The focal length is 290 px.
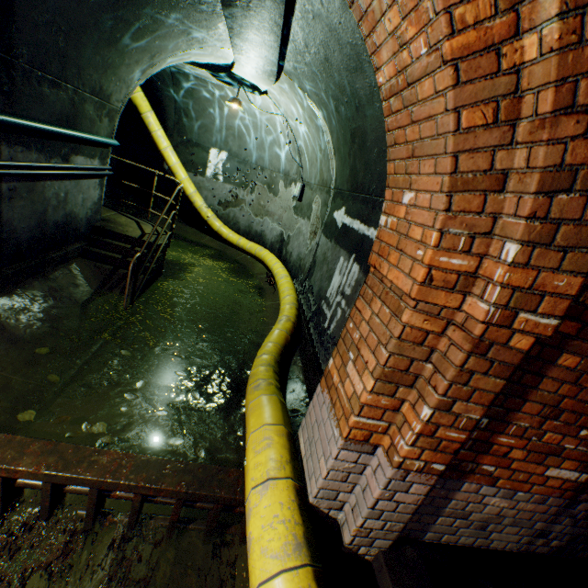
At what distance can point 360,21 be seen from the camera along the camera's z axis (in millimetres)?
1581

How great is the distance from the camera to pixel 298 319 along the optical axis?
5.77 meters

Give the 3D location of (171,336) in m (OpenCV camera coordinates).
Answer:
(-2.12, 0.74, 5.09)

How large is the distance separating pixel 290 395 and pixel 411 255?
3130 millimetres

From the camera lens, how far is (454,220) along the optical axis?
137 centimetres

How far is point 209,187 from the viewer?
34.1ft

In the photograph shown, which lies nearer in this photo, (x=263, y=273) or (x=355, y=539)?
(x=355, y=539)

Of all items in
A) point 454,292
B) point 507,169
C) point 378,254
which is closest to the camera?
point 507,169

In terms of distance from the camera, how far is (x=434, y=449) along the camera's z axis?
175cm

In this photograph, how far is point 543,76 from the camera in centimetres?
109

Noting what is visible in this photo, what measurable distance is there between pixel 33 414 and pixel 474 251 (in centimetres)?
387

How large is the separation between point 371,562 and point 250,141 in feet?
33.1

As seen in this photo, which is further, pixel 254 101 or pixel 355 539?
pixel 254 101

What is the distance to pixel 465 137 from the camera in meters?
1.24

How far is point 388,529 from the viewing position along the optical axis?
1995 millimetres

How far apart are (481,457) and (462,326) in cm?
107

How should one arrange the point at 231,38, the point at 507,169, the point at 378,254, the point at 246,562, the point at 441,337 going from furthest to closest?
the point at 231,38, the point at 246,562, the point at 378,254, the point at 441,337, the point at 507,169

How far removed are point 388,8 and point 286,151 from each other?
25.8ft

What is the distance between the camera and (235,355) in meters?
4.99

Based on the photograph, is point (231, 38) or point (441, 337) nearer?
point (441, 337)

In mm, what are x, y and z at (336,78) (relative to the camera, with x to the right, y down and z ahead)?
(586, -2954, 4031)

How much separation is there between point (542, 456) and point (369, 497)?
1243 millimetres

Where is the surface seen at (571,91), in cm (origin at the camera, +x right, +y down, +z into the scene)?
(102, -74, 108)
